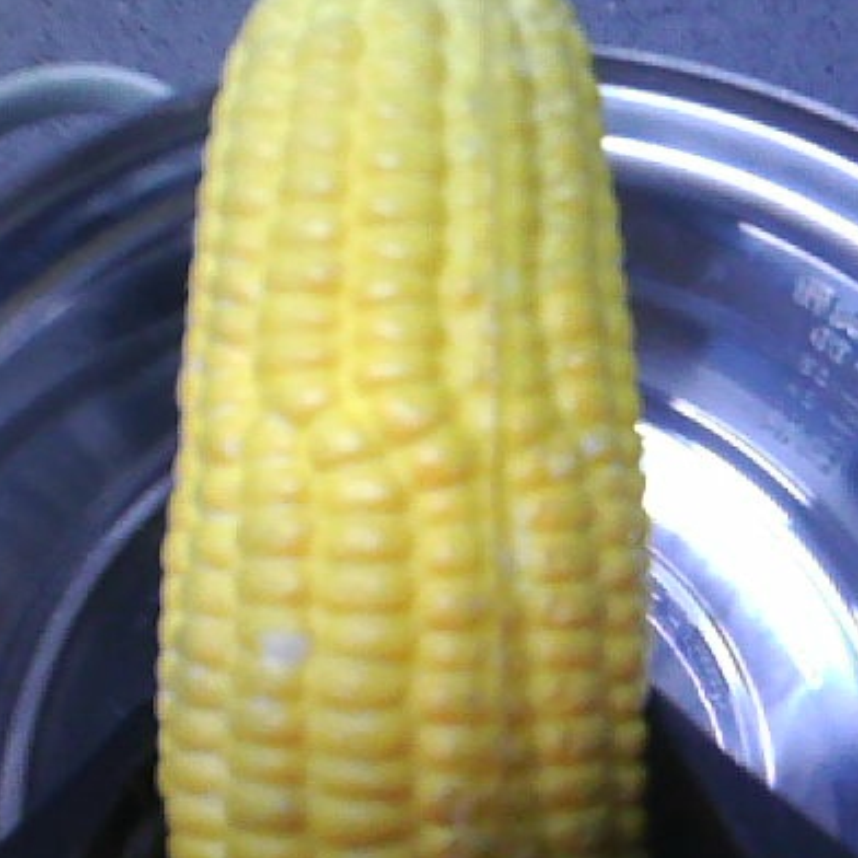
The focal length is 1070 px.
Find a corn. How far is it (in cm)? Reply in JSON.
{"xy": [401, 690], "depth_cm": 8.3}
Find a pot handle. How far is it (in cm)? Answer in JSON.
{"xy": [62, 88], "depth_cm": 22.2}
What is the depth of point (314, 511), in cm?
8.6
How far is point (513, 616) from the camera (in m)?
0.09
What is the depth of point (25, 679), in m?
0.22
